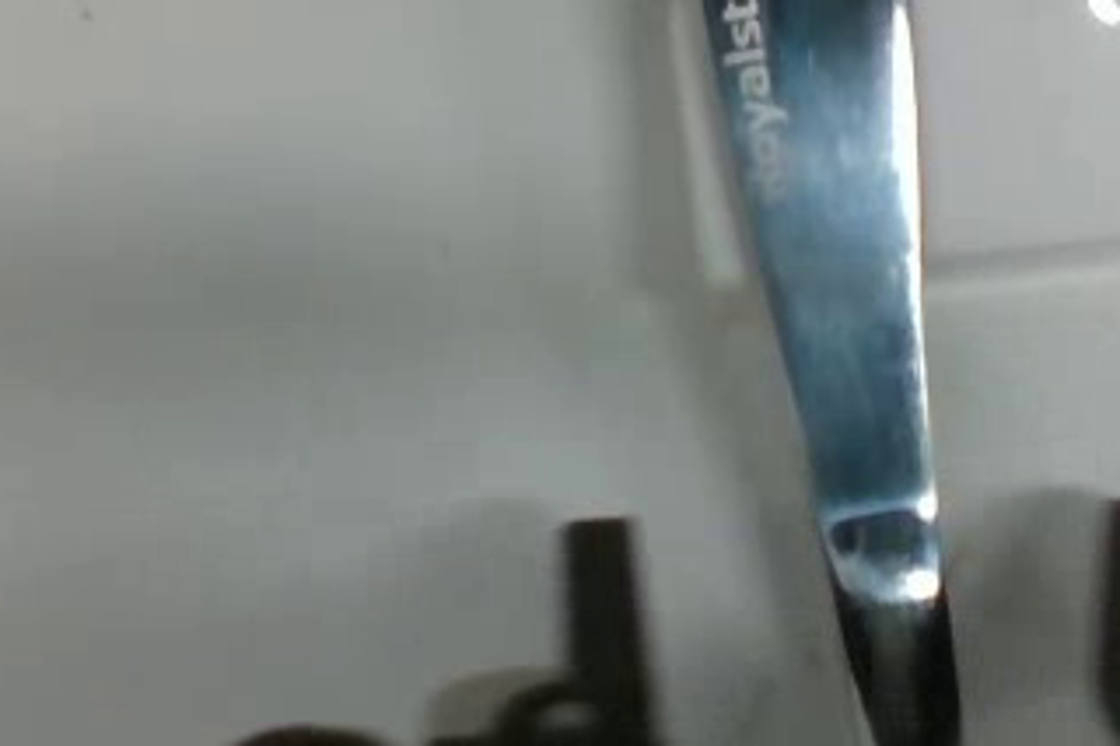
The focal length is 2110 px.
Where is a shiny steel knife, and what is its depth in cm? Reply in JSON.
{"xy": [817, 110], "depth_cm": 20.4}
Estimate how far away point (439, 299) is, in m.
0.23
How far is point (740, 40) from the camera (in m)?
0.20
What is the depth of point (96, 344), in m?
0.23
